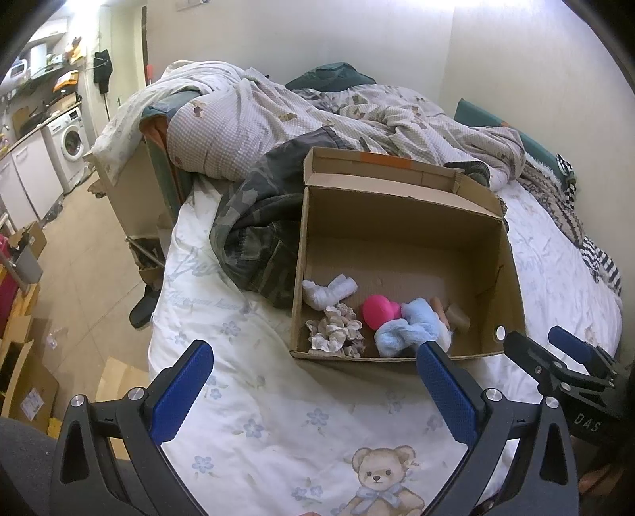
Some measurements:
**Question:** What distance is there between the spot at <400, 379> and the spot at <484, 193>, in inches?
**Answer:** 12.4

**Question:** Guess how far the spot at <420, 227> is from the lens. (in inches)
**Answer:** 12.5

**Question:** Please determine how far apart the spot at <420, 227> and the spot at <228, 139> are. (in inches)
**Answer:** 15.2

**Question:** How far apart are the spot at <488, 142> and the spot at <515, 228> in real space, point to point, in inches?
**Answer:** 16.0

